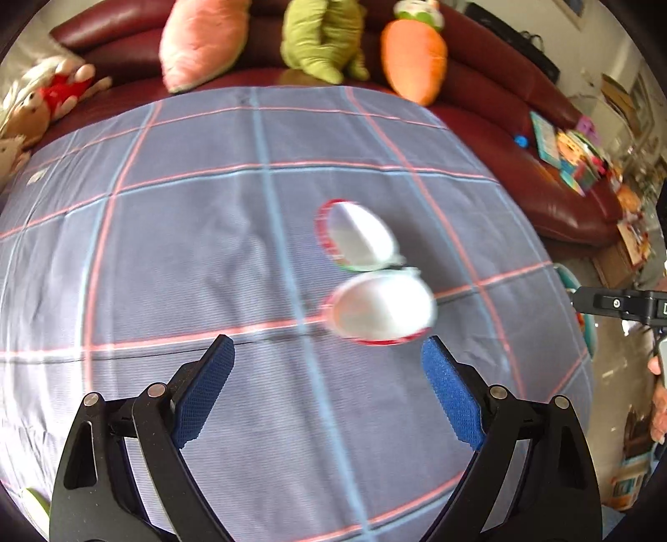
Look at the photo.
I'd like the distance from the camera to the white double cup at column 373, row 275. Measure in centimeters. 16.8 cm, roughly.
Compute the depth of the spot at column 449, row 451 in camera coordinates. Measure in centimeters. Depth: 13.6 cm.
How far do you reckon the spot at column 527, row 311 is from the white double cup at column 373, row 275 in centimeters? Roughly 20.0 cm in a straight line.
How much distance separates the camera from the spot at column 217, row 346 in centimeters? Its depth is about 9.3 cm.
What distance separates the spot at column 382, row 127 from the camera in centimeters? Maybe 34.1 cm.
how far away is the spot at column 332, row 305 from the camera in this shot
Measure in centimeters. About 16.1 cm.
